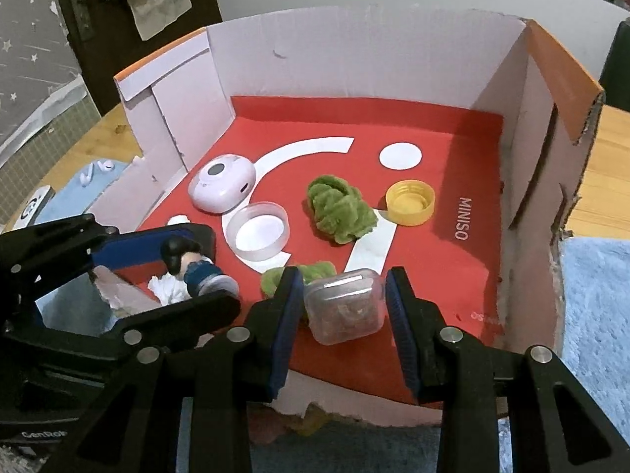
<question>gripper aperture needed for the yellow cap @ (411, 198)? No need to be exact. Write numbers in words.</question>
<answer>thirty millimetres</answer>
<question>What's the depth to the yellow cap @ (411, 198)? No need to be exact. Write numbers in words.</question>
<answer>one hundred eighty-eight millimetres</answer>
<question>From the camera, how far is the cardboard box @ (472, 62)? No need to be exact. Write numbers in words.</question>
<answer>one hundred eighty-eight millimetres</answer>
